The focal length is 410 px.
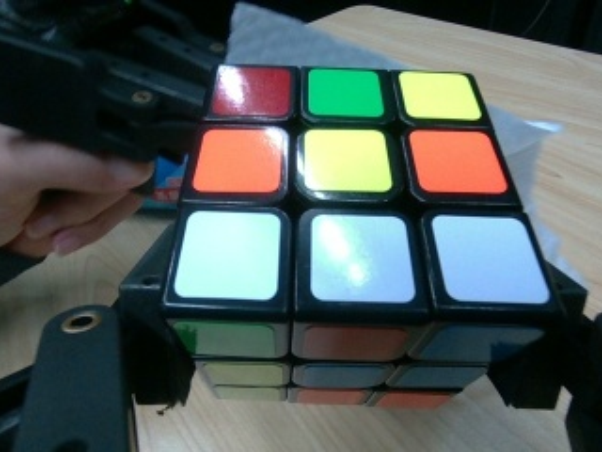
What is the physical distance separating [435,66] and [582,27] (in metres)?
1.247

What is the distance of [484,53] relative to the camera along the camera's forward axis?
42.8 cm

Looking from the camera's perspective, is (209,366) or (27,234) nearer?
(209,366)

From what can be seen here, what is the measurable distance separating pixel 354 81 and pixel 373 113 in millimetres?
11

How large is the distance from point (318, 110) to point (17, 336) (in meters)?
0.245

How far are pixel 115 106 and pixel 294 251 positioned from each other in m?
0.077

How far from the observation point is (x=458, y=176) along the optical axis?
0.076m

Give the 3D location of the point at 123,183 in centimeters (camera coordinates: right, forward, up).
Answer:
(-5.9, 13.5, 1.4)

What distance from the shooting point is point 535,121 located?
327mm

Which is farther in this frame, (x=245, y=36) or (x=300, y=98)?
(x=245, y=36)

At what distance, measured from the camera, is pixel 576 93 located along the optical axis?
350 mm

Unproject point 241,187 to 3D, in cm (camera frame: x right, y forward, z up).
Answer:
(-1.1, 7.4, 0.7)

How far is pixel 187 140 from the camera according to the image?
0.402ft

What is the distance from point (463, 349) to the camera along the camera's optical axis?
71 mm

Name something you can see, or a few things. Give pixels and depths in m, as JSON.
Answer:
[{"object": "wipe", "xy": [268, 44], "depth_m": 0.171}]

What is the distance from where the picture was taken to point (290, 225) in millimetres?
71

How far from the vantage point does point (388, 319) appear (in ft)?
0.204

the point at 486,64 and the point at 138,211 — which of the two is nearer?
the point at 138,211
